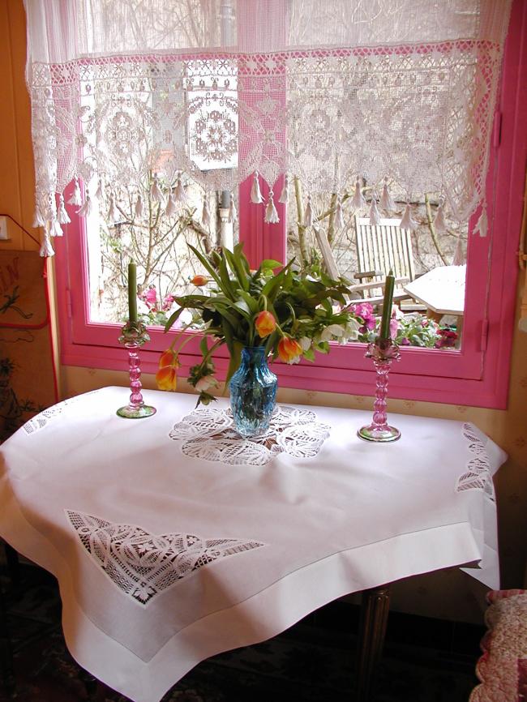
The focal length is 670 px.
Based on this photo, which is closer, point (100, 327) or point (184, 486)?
point (184, 486)

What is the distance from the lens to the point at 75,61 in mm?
1797

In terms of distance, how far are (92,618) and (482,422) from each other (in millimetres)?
1165

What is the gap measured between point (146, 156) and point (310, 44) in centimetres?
51

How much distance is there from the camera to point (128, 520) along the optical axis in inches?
50.3

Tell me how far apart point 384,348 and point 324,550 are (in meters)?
0.58

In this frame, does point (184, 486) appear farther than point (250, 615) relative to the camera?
Yes

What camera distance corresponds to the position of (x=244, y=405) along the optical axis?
1.61 m

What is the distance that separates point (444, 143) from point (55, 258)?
1259mm

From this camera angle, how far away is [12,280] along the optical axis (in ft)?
7.11

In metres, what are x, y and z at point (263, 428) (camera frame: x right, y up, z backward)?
(0.00, -0.19, -1.65)

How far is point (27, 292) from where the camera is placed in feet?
7.09

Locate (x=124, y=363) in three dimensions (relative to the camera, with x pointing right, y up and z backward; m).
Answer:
(-0.45, -0.04, -2.15)

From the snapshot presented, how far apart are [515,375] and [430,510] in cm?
64

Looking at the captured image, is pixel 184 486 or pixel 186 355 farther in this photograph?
pixel 186 355

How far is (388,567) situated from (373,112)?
1.04 meters

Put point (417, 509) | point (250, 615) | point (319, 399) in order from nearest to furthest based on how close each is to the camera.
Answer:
point (250, 615), point (417, 509), point (319, 399)

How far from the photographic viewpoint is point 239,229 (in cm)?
193

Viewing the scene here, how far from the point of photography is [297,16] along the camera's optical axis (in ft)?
5.30

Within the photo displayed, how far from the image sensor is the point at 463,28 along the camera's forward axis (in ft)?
4.98

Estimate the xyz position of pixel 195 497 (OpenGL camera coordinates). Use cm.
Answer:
(-14, -30, -136)

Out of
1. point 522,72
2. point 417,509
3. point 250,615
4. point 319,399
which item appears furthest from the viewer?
point 319,399

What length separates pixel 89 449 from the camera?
5.23ft
